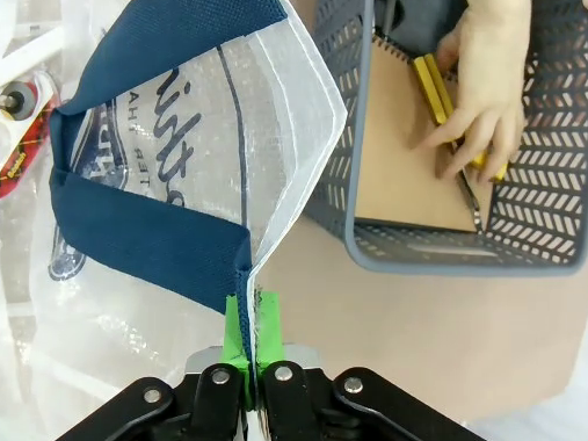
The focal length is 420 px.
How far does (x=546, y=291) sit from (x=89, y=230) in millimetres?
499

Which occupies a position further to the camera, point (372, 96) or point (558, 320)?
point (558, 320)

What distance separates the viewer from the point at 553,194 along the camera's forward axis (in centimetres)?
32.5

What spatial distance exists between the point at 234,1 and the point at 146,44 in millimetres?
51

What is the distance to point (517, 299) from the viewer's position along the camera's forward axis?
440mm

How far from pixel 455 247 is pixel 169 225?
231mm

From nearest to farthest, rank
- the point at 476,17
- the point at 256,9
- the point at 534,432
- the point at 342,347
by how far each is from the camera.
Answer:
1. the point at 256,9
2. the point at 476,17
3. the point at 342,347
4. the point at 534,432

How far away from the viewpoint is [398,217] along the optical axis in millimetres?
381

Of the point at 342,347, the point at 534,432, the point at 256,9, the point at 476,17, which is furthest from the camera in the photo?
the point at 534,432

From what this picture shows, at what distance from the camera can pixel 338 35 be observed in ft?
0.899

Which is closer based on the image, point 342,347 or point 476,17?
point 476,17

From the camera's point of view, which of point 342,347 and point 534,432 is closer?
point 342,347

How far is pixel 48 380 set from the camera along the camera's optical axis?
315 mm

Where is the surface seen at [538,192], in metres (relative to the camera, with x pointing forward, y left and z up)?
(0.341, -0.225, 0.027)

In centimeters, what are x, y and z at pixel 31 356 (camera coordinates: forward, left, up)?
(31.0, 23.3, -12.2)

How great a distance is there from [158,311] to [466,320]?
0.316 metres

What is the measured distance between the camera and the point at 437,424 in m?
0.082

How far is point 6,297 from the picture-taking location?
0.981ft

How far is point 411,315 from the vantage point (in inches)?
15.74

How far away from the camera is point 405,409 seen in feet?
0.288

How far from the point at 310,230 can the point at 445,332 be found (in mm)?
192

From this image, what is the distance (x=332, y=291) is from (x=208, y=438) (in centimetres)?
30.0

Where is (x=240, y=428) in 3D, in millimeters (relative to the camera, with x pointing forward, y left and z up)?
(90, 12, -49)
